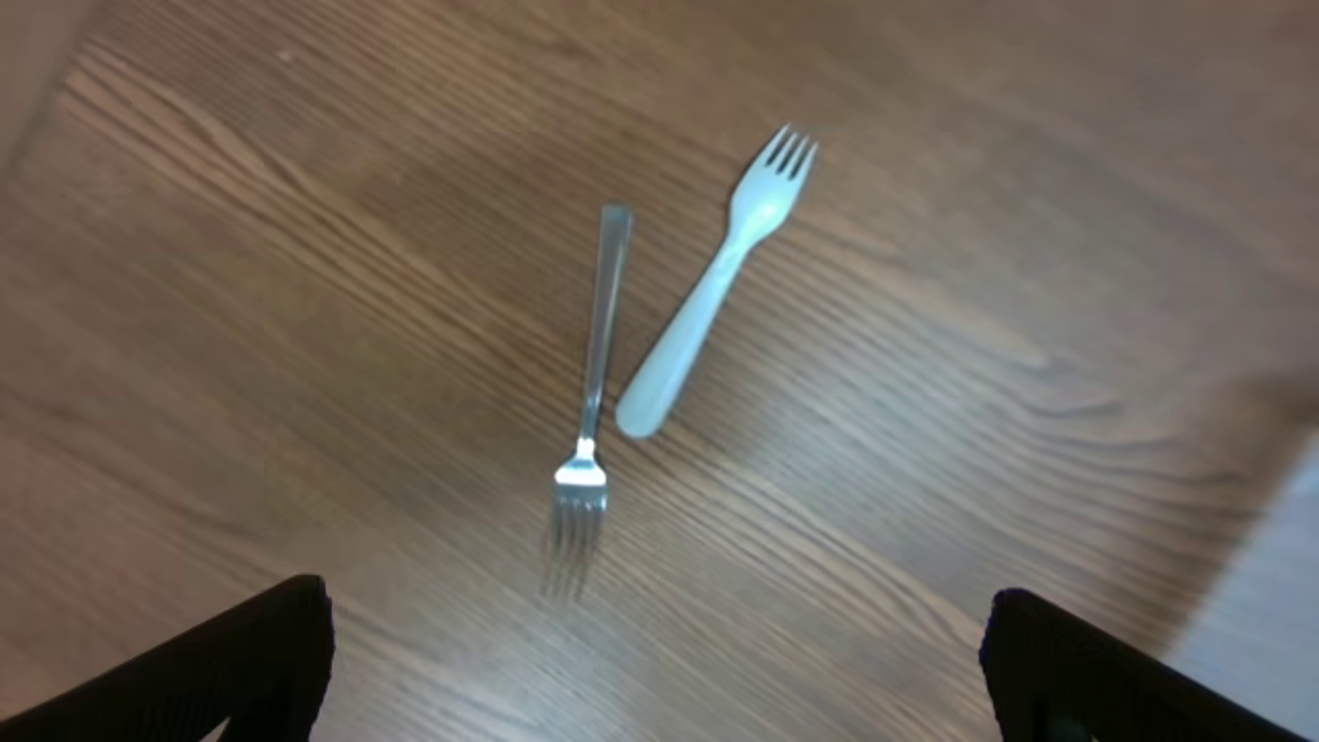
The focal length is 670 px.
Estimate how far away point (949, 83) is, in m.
0.304
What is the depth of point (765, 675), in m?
0.321
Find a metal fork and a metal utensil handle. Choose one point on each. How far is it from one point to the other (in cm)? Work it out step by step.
Metal fork: pixel (580, 477), depth: about 31.9 cm
Metal utensil handle: pixel (615, 217), depth: about 31.3 cm
Offset in the image plane: about 12.3 cm
Depth offset = 31.9 - 31.3 = 0.6 cm
Distance = sqrt(offset in the image plane^2 + depth offset^2) = sqrt(12.3^2 + 0.6^2) = 12.3 cm
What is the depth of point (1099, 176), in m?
0.303
